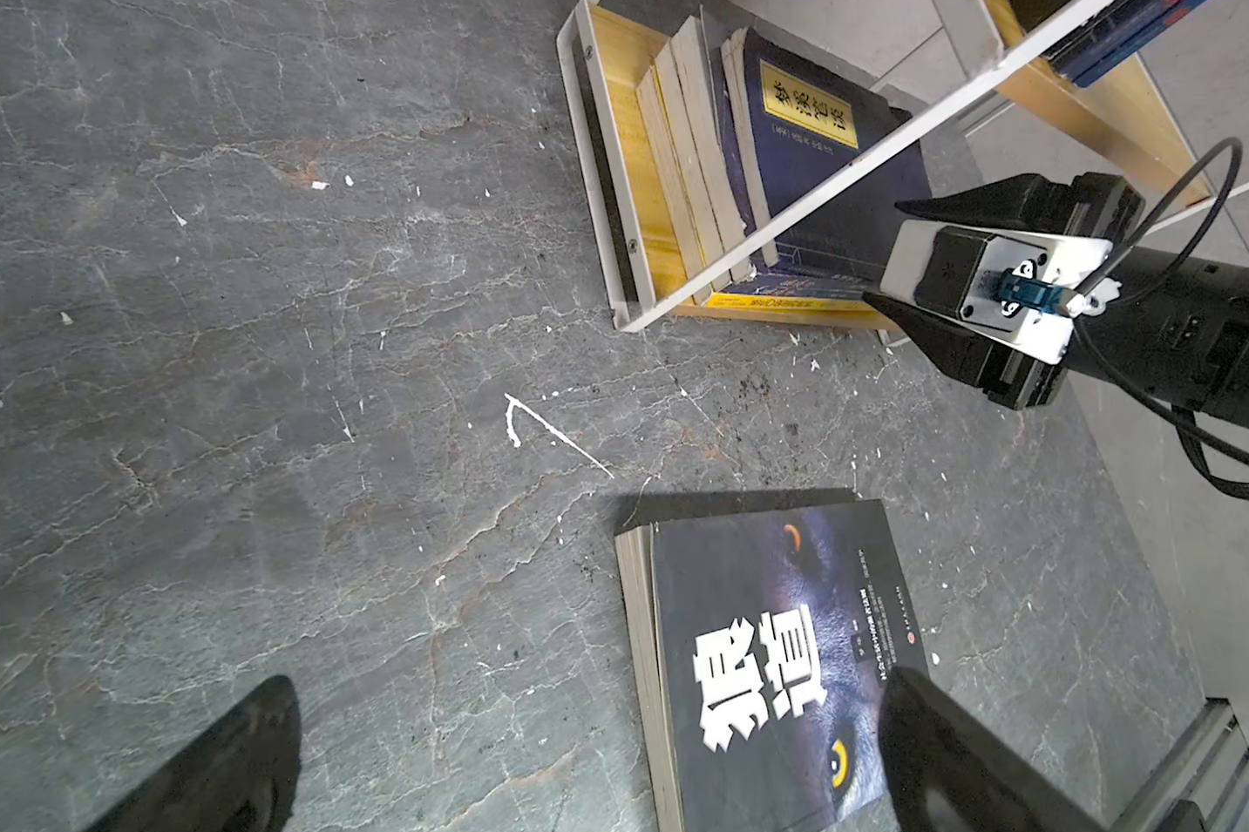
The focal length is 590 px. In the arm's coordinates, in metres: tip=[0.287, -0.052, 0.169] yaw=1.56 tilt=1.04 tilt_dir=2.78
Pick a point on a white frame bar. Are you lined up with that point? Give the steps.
White frame bar: at (1026, 55)
Where the gripper would land, going straight down: (381, 709)
Offset right in the image ≈ 0.121 m
Offset up in the image ≈ 0.166 m
Image right, in the arm's axes = (cos(yaw), sin(yaw)) = (cos(1.56), sin(1.56)) = (0.011, 1.000)
Image up, in the arm's axes = (-sin(yaw), cos(yaw)) = (-1.000, 0.011)
Move = offset right × image right + offset up × image up = 0.121 × (0.011, 1.000) + 0.166 × (-1.000, 0.011) = (-0.165, 0.123) m
Goal = tip + move = (0.287, -0.052) + (-0.165, 0.123) = (0.122, 0.071) m
Length of the move = √((-0.165)² + 0.123²) = 0.206 m
Lined up (within 0.02 m)? 0.206 ≥ 0.02, so no
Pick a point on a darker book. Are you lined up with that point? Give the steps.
Darker book: at (770, 607)
Where the gripper would land, going straight down: (381, 709)
Offset right in the image ≈ 0.188 m
Offset up in the image ≈ 0.042 m
Image right, in the arm's axes = (cos(yaw), sin(yaw)) = (cos(1.56), sin(1.56)) = (0.011, 1.000)
Image up, in the arm's axes = (-sin(yaw), cos(yaw)) = (-1.000, 0.011)
Move = offset right × image right + offset up × image up = 0.188 × (0.011, 1.000) + 0.042 × (-1.000, 0.011) = (-0.040, 0.188) m
Goal = tip + move = (0.287, -0.052) + (-0.040, 0.188) = (0.247, 0.136) m
Length of the move = √((-0.040)² + 0.188²) = 0.192 m
Lined up (within 0.02 m)? 0.192 ≥ 0.02, so no
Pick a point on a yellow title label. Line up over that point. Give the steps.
Yellow title label: at (805, 106)
Where the gripper would land, going straight down: (381, 709)
Offset right in the image ≈ 0.171 m
Offset up in the image ≈ 0.288 m
Image right, in the arm's axes = (cos(yaw), sin(yaw)) = (cos(1.56), sin(1.56)) = (0.011, 1.000)
Image up, in the arm's axes = (-sin(yaw), cos(yaw)) = (-1.000, 0.011)
Move = offset right × image right + offset up × image up = 0.171 × (0.011, 1.000) + 0.288 × (-1.000, 0.011) = (-0.286, 0.174) m
Goal = tip + move = (0.287, -0.052) + (-0.286, 0.174) = (0.001, 0.122) m
Length of the move = √((-0.286)² + 0.174²) = 0.335 m
Lined up to begin with (within 0.02 m)? 0.335 ≥ 0.02, so no
